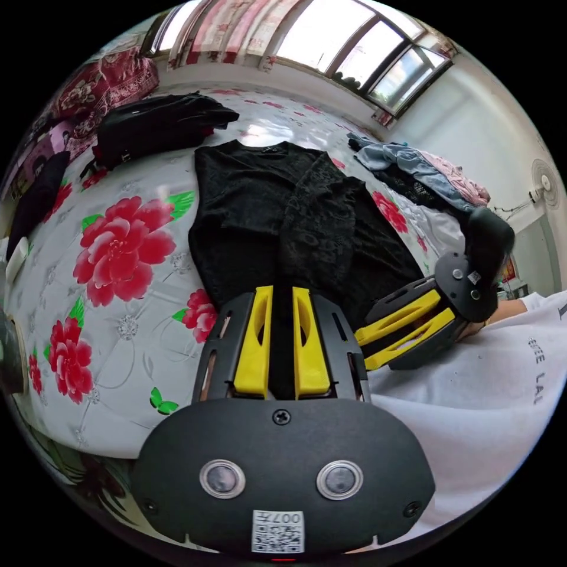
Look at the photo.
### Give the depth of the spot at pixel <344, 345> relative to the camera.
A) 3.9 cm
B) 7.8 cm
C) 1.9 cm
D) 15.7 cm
B) 7.8 cm

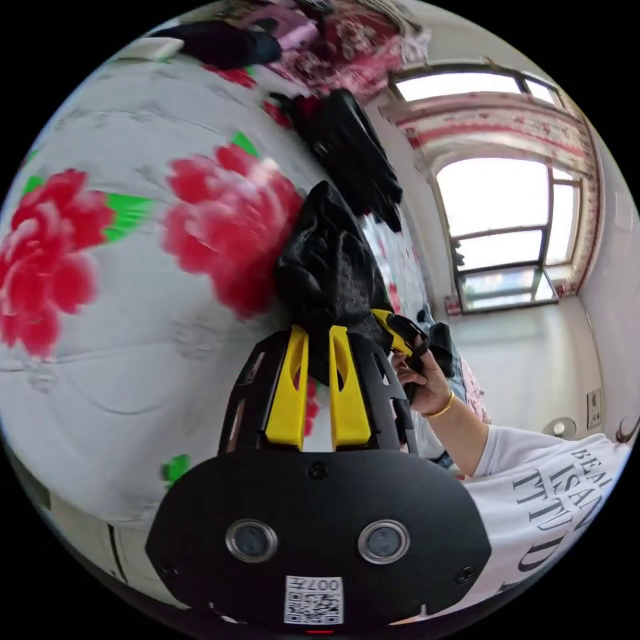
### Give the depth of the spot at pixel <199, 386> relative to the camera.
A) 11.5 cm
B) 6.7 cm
A) 11.5 cm

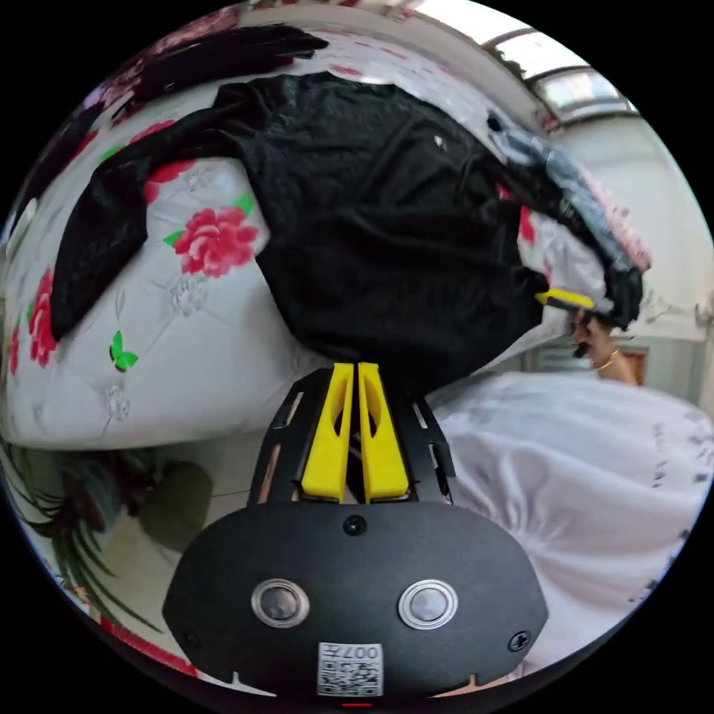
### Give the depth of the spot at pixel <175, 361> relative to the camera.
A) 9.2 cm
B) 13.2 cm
B) 13.2 cm

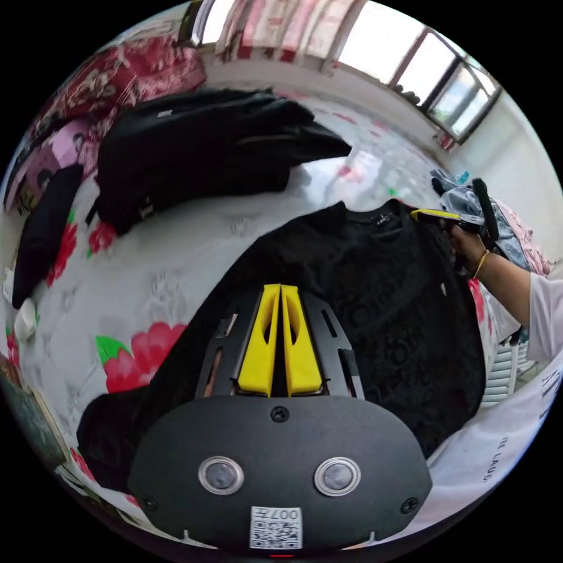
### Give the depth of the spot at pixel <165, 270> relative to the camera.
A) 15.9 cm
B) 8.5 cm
A) 15.9 cm

